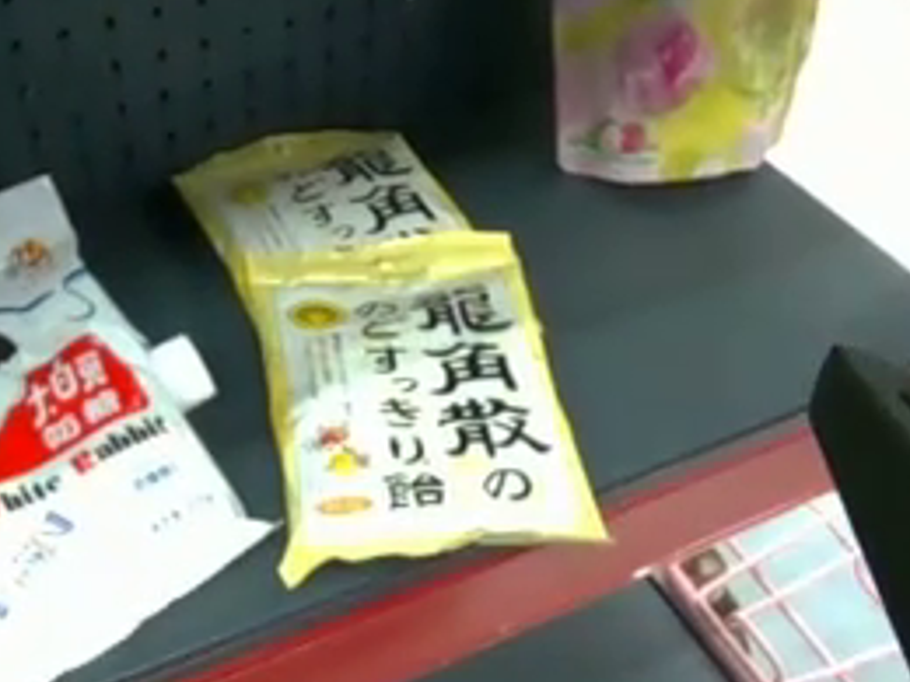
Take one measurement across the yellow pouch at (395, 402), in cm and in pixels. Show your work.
Actual size ≈ 12.2 cm
Edges: (273, 421), (550, 380)
Size in pixels = sqrt((550 - 273)^2 + (421 - 380)^2) = 280 px
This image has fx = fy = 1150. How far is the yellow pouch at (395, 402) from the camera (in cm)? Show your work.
Depth = focal length * actual size / size in pixels = 1150 * 12.2 / 280 = 50.1 cm
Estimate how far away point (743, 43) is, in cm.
60.3
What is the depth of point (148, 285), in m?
0.58
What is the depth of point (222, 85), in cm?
60.9
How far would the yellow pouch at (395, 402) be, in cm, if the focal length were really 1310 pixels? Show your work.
Depth = focal length * actual size / size in pixels = 1310 * 12.2 / 280 = 57.1 cm
